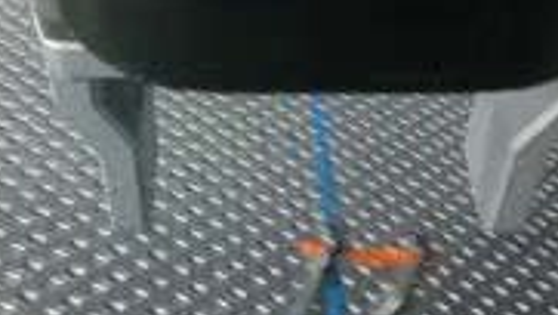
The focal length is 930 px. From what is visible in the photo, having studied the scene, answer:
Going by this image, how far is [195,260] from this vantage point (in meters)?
0.48

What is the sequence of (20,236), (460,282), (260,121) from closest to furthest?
(20,236)
(460,282)
(260,121)

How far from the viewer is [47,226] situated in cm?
46.4

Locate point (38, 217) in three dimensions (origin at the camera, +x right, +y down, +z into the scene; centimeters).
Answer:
(-12.1, 3.0, 46.8)

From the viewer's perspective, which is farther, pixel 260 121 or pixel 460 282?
pixel 260 121

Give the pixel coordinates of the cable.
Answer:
(325, 168)

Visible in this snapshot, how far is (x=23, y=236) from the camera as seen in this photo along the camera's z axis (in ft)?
1.49

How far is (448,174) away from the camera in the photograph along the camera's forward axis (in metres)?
0.60

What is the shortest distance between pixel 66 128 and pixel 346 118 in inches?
7.53

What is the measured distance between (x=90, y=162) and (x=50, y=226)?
6.1 cm

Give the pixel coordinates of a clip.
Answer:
(362, 257)

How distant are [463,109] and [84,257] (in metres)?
0.33

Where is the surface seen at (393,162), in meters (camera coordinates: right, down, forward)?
(0.073, 0.003, 0.599)

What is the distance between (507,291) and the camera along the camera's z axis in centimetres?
52.2

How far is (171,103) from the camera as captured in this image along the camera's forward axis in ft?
1.92

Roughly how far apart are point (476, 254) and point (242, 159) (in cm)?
14.7

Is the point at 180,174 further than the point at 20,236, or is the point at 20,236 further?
the point at 180,174

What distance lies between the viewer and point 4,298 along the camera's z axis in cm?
41.8

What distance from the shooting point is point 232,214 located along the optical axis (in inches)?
20.18
